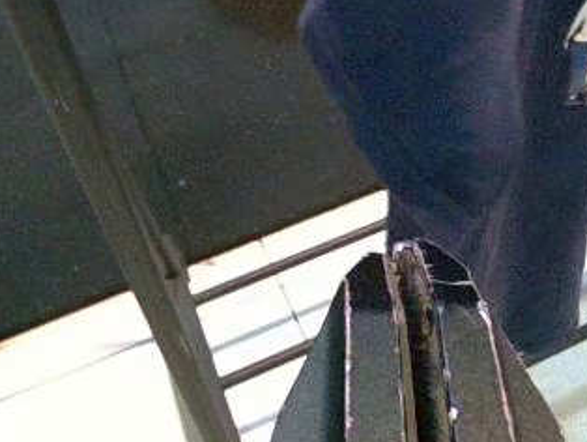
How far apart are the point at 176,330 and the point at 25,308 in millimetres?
626

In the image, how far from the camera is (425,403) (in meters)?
0.080

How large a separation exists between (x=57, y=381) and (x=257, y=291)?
0.865 feet

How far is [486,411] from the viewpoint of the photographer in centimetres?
7.5

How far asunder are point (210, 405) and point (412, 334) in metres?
0.451

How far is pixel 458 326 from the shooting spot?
84mm

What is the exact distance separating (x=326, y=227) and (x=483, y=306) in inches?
37.57

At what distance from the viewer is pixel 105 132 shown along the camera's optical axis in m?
0.336

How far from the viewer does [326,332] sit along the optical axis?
3.52 inches

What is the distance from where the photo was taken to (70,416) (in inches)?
36.21

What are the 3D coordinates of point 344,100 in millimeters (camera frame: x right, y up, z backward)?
(19, 42, -262)

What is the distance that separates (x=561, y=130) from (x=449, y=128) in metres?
0.184

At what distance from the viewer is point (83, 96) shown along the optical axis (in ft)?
1.043

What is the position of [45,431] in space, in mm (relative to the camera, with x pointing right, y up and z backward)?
(-283, -242, -911)

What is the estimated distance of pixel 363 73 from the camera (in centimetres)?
25.1

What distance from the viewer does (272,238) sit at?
3.417 feet

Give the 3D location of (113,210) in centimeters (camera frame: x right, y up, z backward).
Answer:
(-8.6, 0.5, -37.1)
